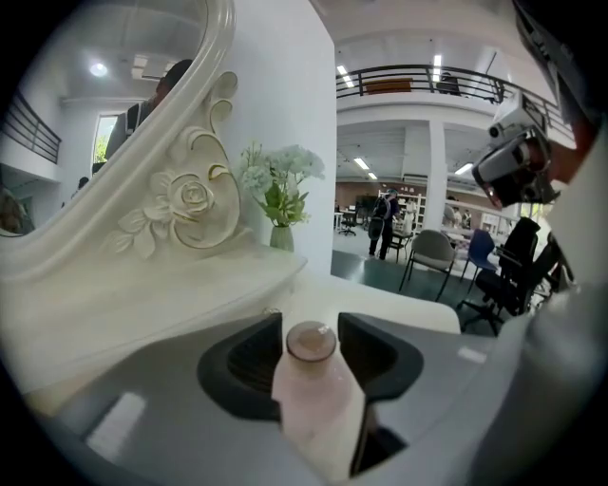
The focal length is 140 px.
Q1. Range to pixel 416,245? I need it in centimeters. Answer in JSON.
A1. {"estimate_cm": 129.8}

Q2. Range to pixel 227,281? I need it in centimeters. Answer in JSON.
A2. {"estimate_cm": 17.9}

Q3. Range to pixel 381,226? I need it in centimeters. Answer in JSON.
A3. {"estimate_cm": 241.0}

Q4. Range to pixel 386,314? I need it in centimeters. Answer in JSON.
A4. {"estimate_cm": 22.6}

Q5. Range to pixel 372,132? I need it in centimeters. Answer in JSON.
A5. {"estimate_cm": 226.1}

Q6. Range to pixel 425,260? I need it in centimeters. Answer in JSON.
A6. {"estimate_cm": 124.6}

